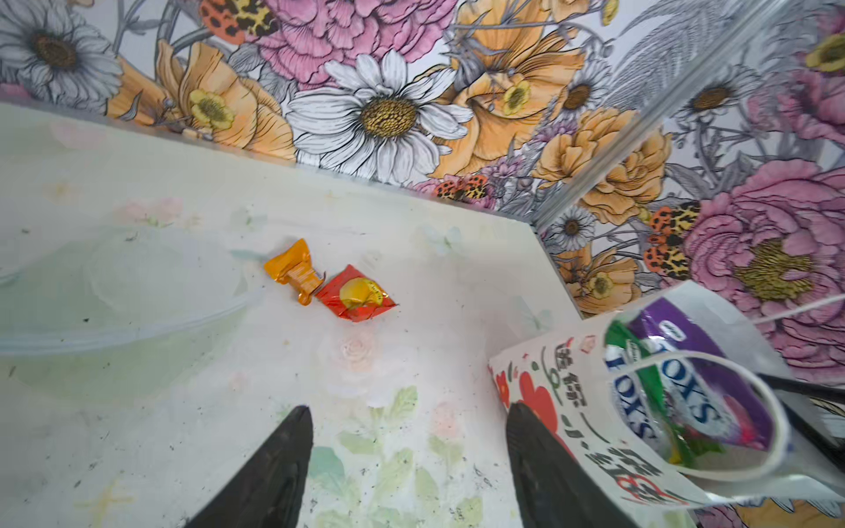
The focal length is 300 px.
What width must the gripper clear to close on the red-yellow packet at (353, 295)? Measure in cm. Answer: 8.0cm
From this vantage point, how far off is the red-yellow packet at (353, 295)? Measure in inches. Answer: 16.2in
